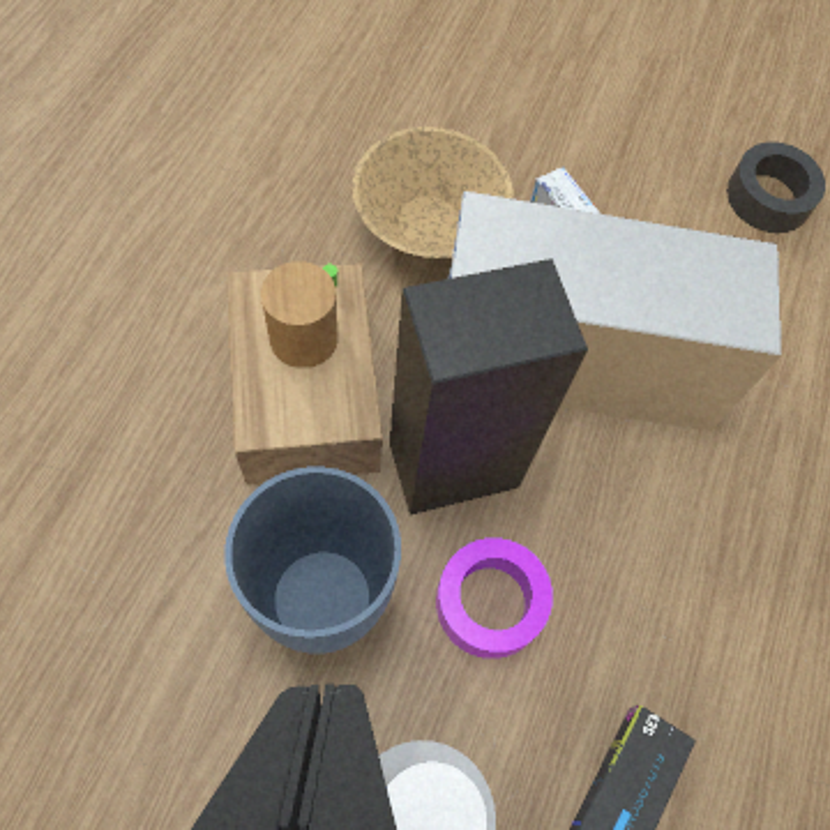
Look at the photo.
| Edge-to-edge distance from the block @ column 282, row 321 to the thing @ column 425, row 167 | 2.4 centimetres |
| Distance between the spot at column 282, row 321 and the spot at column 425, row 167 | 16.5 centimetres |
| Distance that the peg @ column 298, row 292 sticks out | 3.9 centimetres |
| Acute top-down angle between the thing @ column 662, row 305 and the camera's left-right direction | 8° |
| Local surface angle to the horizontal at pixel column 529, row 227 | 0° |
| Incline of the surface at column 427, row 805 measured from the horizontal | 0° |
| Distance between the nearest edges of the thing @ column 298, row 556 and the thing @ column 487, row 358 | 2.4 centimetres |
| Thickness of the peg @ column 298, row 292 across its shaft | 3.1 centimetres |
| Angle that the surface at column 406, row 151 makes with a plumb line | 39° |
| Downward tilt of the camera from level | 66° |
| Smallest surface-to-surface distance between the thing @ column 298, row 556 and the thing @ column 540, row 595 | 2.4 centimetres |
